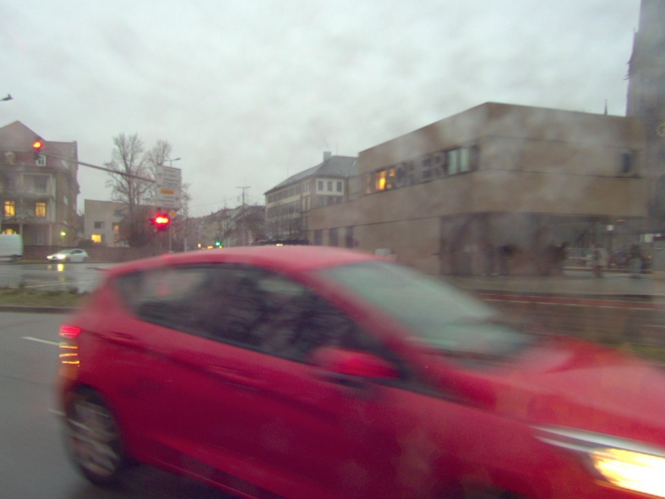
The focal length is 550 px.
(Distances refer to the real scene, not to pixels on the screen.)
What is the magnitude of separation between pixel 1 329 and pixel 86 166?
19498mm

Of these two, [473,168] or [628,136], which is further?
[628,136]

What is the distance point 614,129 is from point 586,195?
3.59 metres

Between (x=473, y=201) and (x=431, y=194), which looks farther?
(x=431, y=194)

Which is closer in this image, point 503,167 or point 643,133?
point 503,167

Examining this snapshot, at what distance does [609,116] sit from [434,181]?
8397 mm

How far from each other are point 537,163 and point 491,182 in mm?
2526

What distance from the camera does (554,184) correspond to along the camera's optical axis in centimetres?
2563

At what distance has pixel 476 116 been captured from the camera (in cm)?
2517

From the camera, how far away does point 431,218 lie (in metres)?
28.5

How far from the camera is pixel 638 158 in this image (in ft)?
90.7

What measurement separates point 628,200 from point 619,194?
695 mm

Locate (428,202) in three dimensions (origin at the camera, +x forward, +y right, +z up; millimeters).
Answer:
(28620, 4833, 2328)

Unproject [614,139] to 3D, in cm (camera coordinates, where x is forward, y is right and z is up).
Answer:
(2721, 1325, 506)

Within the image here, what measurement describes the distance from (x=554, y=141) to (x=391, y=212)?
31.3 feet

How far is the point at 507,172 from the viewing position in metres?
24.7

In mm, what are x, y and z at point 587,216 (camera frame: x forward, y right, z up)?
(27149, 11925, 1527)

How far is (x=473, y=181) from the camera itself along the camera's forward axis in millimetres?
25257

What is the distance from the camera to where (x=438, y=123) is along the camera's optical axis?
2775cm

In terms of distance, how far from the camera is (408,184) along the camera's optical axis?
30.4 meters

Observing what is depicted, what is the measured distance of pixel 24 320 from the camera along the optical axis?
1028cm
